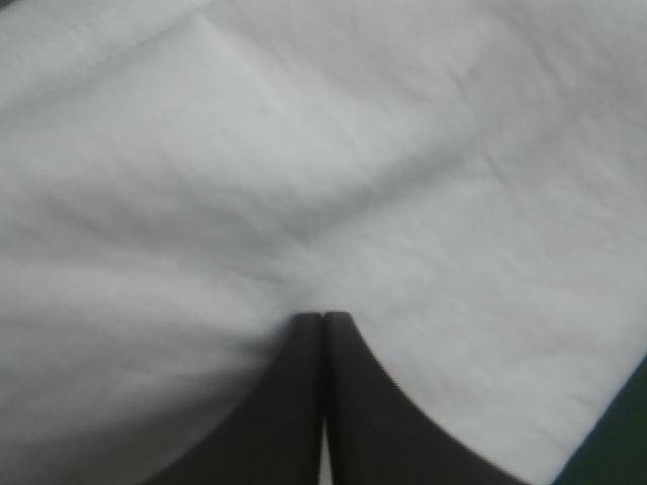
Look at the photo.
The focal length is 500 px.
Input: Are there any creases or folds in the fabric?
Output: Yes, the fabric has soft folds and wrinkles across it.
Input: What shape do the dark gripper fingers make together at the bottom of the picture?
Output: A pointed, roughly triangular wedge
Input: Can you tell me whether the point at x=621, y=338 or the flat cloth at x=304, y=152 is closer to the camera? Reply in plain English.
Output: Of the two, the point at x=621, y=338 and the flat cloth at x=304, y=152, the one nearest the camera is the flat cloth at x=304, y=152.
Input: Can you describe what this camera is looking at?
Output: A pale, wrinkled piece of fabric fills most of the view, seen up close and slightly blurry. The dark fingers of a gripper come in from the bottom edge, and a dark green surface shows at the lower right corner.
